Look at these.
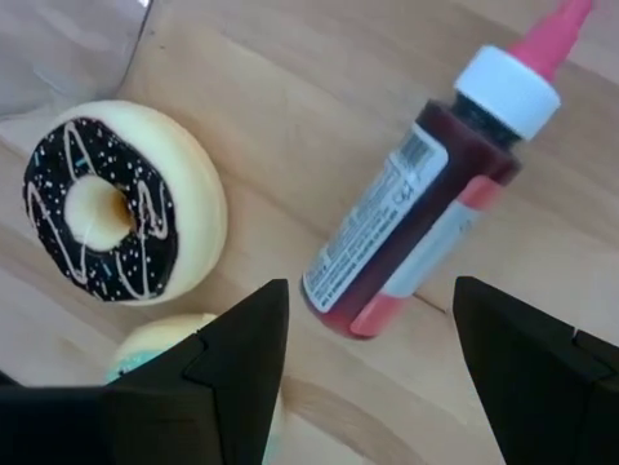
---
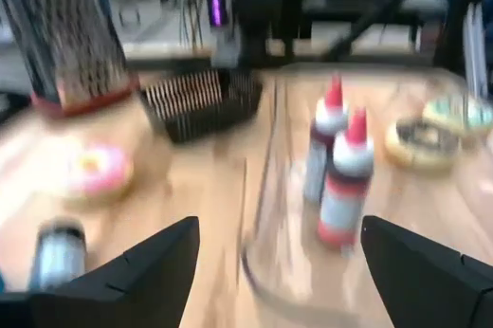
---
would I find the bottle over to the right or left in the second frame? right
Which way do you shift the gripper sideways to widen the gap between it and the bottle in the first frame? left
